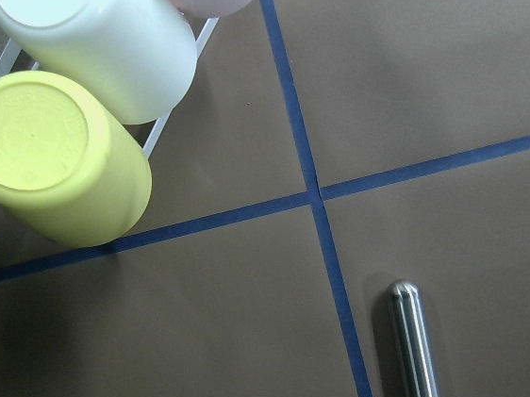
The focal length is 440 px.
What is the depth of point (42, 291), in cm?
32.8
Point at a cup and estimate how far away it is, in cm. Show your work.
Pixel: (55, 158)
Endpoints: (15, 215), (96, 100)
Apparent size = √((96 - 15)² + (215 - 100)²) = 141 px
Physical size ≈ 5.6 cm
Depth = focal length × physical size / apparent size = 440 × 5.6 / 141 = 17.5 cm
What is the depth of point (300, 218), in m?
0.32
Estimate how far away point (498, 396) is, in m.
0.31
